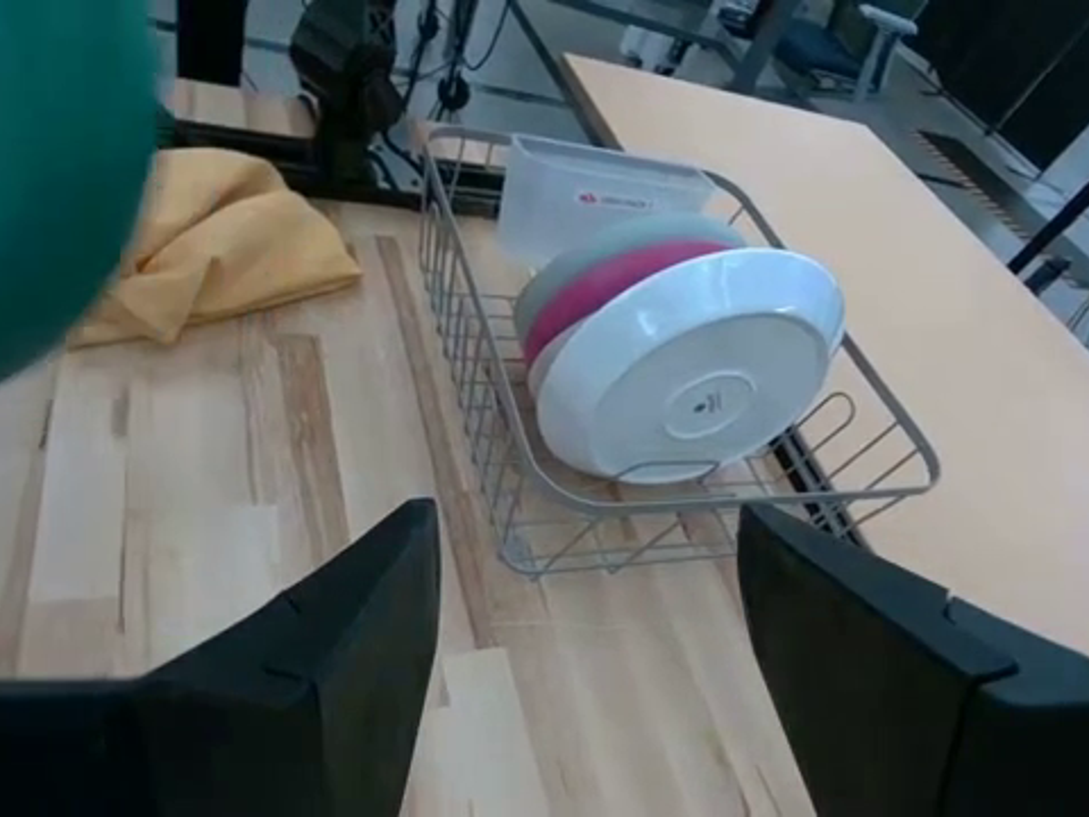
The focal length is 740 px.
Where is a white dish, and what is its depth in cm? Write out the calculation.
Location: (688, 371)
Opposite edges: (552, 447), (837, 289)
Size in the image = sqrt((837 - 552)^2 + (447 - 289)^2) = 326 px
True size: about 21.9 cm
Distance = focal length * true size / size in the image = 740 * 21.9 / 326 = 49.7 cm
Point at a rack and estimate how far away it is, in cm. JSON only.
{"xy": [597, 536], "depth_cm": 56.2}
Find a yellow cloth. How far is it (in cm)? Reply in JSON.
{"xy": [234, 250], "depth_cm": 56.3}
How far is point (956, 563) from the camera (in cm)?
69.1
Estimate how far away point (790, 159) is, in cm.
125.2
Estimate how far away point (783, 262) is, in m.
0.459
